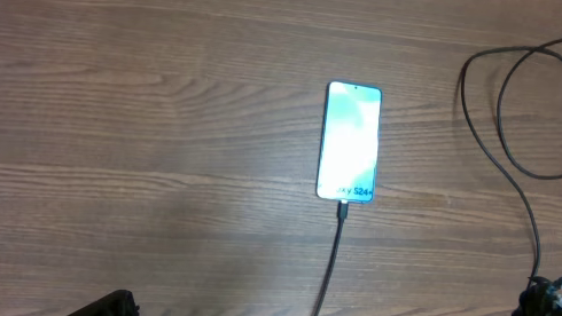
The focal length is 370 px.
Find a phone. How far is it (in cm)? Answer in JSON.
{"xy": [349, 150], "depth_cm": 49.0}
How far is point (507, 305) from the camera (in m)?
0.520
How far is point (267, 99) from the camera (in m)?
0.486
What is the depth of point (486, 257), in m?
0.522
